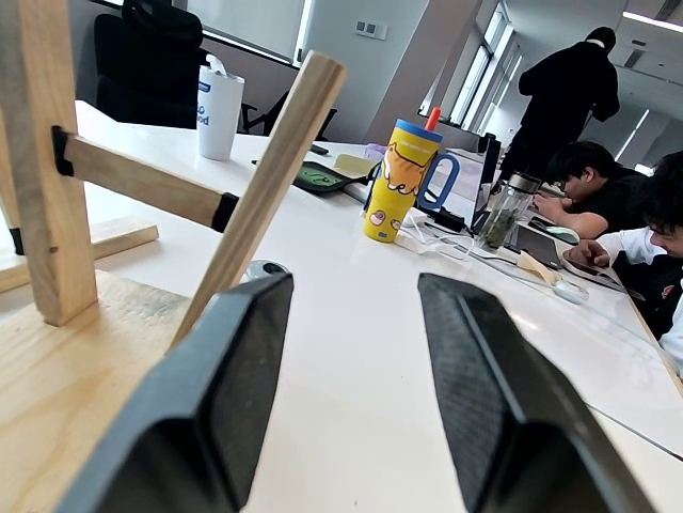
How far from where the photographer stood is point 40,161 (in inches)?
7.21

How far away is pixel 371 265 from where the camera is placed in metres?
0.51

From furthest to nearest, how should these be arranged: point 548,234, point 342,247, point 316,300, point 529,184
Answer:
point 548,234
point 529,184
point 342,247
point 316,300

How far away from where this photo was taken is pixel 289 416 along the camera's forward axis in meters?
0.24

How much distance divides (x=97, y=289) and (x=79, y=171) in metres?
0.10

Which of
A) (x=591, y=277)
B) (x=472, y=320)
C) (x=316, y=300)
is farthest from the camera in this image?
(x=591, y=277)

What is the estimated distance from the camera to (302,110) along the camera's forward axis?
0.17 metres

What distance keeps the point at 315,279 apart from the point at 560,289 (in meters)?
0.54

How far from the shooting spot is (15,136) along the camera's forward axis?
0.18 m

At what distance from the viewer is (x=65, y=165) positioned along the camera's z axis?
19.3 cm

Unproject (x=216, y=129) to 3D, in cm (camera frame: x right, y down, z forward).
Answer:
(-27.5, -29.6, 67.6)

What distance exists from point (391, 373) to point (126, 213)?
1.234ft

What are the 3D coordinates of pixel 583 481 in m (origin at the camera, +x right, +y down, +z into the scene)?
(0.033, 0.030, 0.046)

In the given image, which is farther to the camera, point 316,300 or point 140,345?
point 316,300

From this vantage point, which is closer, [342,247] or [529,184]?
[342,247]

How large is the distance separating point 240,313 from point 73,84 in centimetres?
22.4

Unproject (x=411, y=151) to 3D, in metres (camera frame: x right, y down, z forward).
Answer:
(0.103, -0.196, 0.527)

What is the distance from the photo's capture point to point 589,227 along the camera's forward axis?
116.8 cm

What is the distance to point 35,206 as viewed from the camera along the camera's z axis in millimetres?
192

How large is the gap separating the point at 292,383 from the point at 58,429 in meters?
0.14

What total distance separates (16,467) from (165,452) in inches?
6.67

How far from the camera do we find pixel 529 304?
0.58m

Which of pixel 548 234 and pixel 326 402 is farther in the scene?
pixel 548 234
